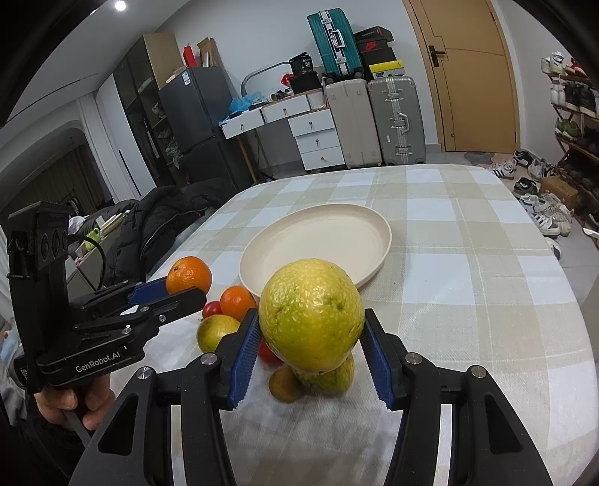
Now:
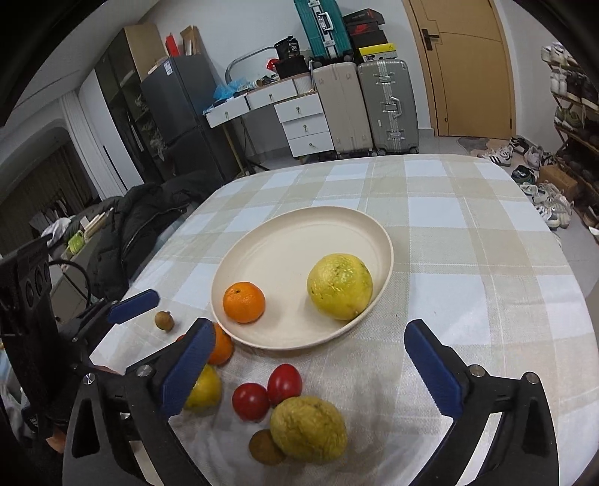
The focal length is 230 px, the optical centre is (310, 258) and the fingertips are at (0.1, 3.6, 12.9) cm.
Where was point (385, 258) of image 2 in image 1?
[385, 241]
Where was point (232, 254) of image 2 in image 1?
[255, 242]
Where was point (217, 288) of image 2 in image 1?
[244, 267]
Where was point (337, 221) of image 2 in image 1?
[347, 216]
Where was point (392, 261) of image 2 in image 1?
[390, 243]
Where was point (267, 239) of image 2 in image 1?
[287, 229]
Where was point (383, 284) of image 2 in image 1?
[382, 257]
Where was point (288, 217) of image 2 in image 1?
[305, 212]
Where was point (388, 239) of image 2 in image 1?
[389, 227]
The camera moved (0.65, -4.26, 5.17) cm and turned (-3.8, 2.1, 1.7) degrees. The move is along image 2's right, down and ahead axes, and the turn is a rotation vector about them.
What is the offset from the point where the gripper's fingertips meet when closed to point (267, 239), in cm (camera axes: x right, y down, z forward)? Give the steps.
In image 1: (287, 229)
Lens distortion: small
With the camera's turn undone = (287, 229) rotated by (3.8, -2.1, -1.7) degrees = (277, 214)
Shift in y = 214 - 239 = -25 px
Pixels from centre = 214 - 258 = -44 px
Depth = (focal length * move down - pixels from centre * move ahead) / shift = (230 * (-4.26) - (-44) * 5.17) / (-25) = (-979.8 - (-227.48)) / (-25) = -752.32 / (-25) = 30.1 cm
Right of the camera = (x - centre x) * depth / focal length = (267 - 310) * 30.1 / 230 = -5.6 cm
Down from the camera = (y - centre y) * depth / focal length = (239 - 258) * 30.1 / 230 = -2.5 cm
From the fingertips = (right, down, depth) - fingertips = (-5.6, -2.5, 30.1) - (0.1, 3.6, 12.9) = (-5.7, -6.1, 17.2) cm
Is that point where the fingertips would close? no
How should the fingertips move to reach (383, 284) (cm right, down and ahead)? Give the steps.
In image 1: (382, 257)
Lens distortion: small
With the camera's turn undone = (382, 257) rotated by (3.8, -2.1, -1.7) degrees = (373, 240)
Shift in y = 240 - 284 = -44 px
Pixels from centre = 240 - 258 = -18 px
Depth = (focal length * move down - pixels from centre * move ahead) / shift = (230 * (-4.26) - (-18) * 5.17) / (-44) = (-979.8 - (-93.06)) / (-44) = -886.74 / (-44) = 20.2 cm
Right of the camera ≈ 6.7 cm
Down from the camera ≈ 2.4 cm
From the fingertips = (right, down, depth) - fingertips = (6.7, 2.4, 20.2) - (0.1, 3.6, 12.9) = (6.6, -1.2, 7.3) cm
Is that point where the fingertips would close? no
